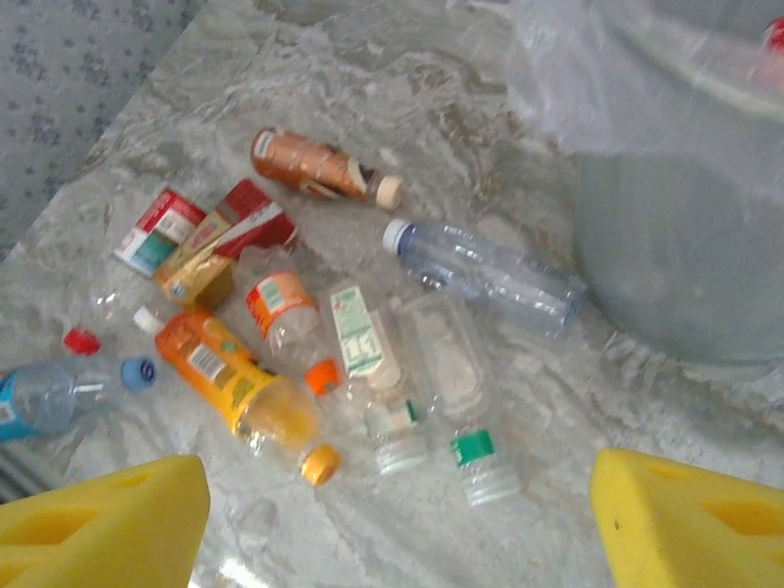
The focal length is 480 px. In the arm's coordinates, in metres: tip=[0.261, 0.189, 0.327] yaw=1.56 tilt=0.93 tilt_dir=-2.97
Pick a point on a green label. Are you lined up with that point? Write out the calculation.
Green label: pixel (469, 447)
Spot straight below the gripper: (498, 518)
Offset right in the image ≈ -0.012 m
Offset up in the image ≈ 0.046 m
Image right, in the arm's axes = (cos(yaw), sin(yaw)) = (cos(1.56), sin(1.56)) = (0.011, 1.000)
Image up, in the arm's axes = (-sin(yaw), cos(yaw)) = (-1.000, 0.011)
Move = offset right × image right + offset up × image up = -0.012 × (0.011, 1.000) + 0.046 × (-1.000, 0.011) = (-0.046, -0.011) m
Goal = tip + move = (0.261, 0.189) + (-0.046, -0.011) = (0.215, 0.178) m
Length of the move = √((-0.046)² + (-0.011)²) = 0.047 m
Lined up (within 0.02 m)? 0.047 ≥ 0.02, so no
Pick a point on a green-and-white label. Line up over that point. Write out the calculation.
Green-and-white label: pixel (360, 346)
Spot straight below the gripper: (498, 518)
Offset right in the image ≈ -0.090 m
Offset up in the image ≈ 0.127 m
Image right, in the arm's axes = (cos(yaw), sin(yaw)) = (cos(1.56), sin(1.56)) = (0.011, 1.000)
Image up, in the arm's axes = (-sin(yaw), cos(yaw)) = (-1.000, 0.011)
Move = offset right × image right + offset up × image up = -0.090 × (0.011, 1.000) + 0.127 × (-1.000, 0.011) = (-0.128, -0.089) m
Goal = tip + move = (0.261, 0.189) + (-0.128, -0.089) = (0.133, 0.100) m
Length of the move = √((-0.128)² + (-0.089)²) = 0.156 m
Lined up to begin with (within 0.02 m)? 0.156 ≥ 0.02, so no
